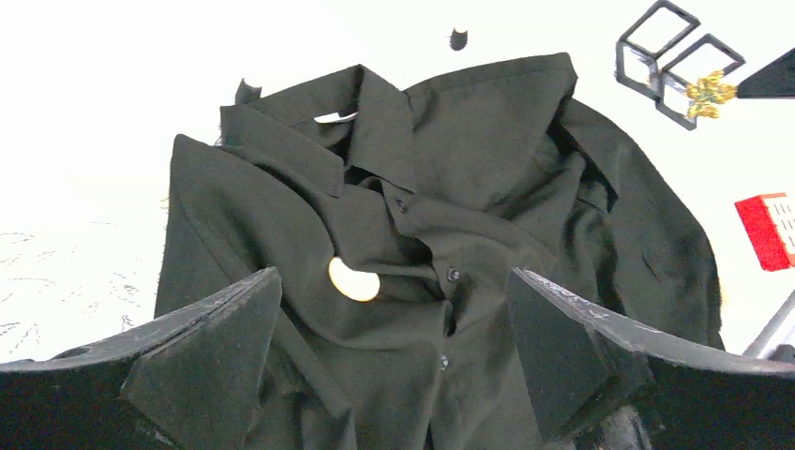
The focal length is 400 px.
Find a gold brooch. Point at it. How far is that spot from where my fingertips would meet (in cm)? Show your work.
Where the fingertips would meet: at (393, 280), depth ≈ 14.9 cm
Gold brooch: at (708, 93), depth ≈ 37.1 cm
Forward = object depth - fingertip depth = 37.1 - 14.9 = 22.2 cm
Right of the fingertips ≈ 29.0 cm
Down from the fingertips ≈ -14.5 cm
Total distance = √(forward² + right² + down²) = √(22.2² + 29.0² + (-14.5)²) = 39.3 cm
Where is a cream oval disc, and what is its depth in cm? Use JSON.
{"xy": [354, 283], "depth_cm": 30.4}
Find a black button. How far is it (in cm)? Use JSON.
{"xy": [454, 276], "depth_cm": 31.8}
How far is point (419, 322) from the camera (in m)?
0.28
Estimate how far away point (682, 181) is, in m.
0.52
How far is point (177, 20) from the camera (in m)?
0.34
